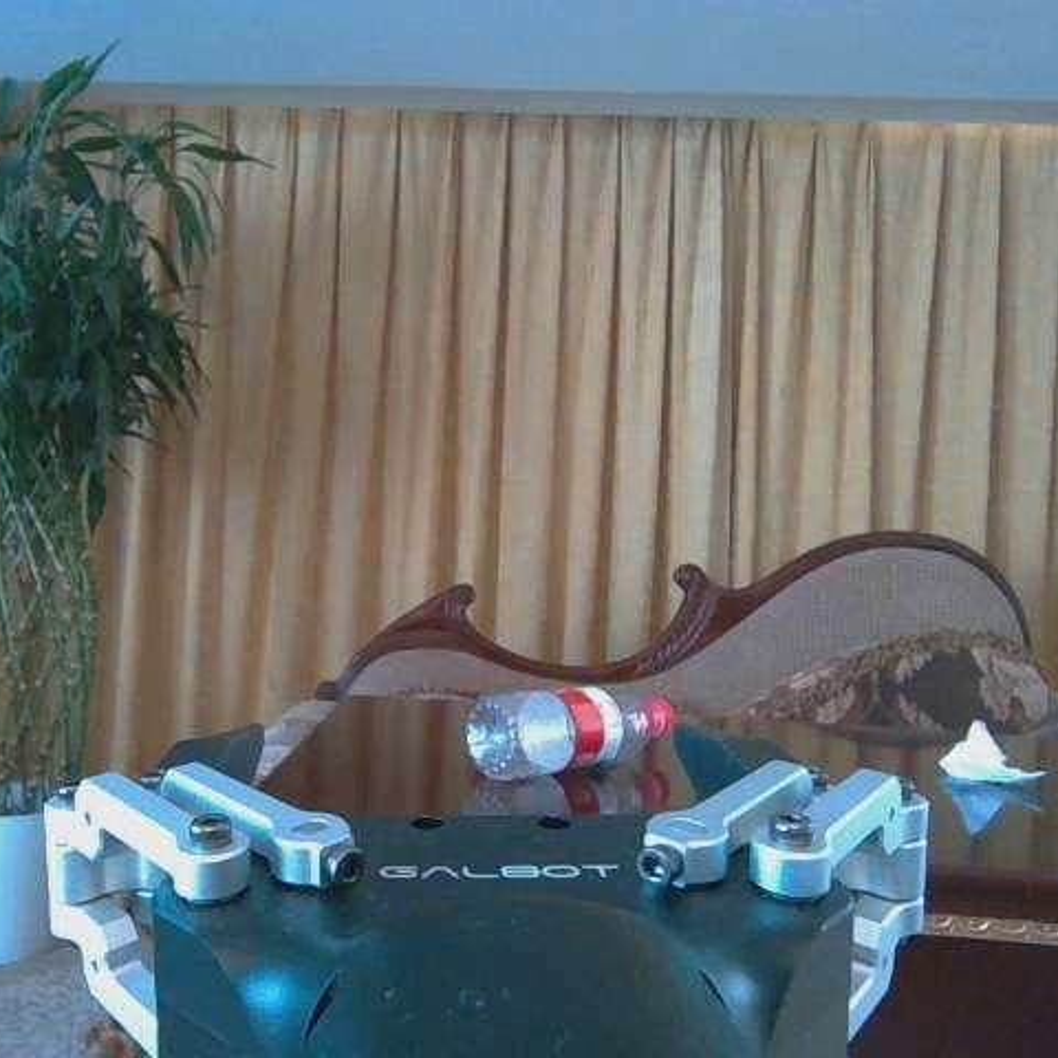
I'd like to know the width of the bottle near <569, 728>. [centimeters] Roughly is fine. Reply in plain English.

A grasp on the bottle near <569, 728> requires a jaw opening of about 6 cm.

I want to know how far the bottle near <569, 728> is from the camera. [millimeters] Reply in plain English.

The distance from the camera to the bottle near <569, 728> is 655 mm.

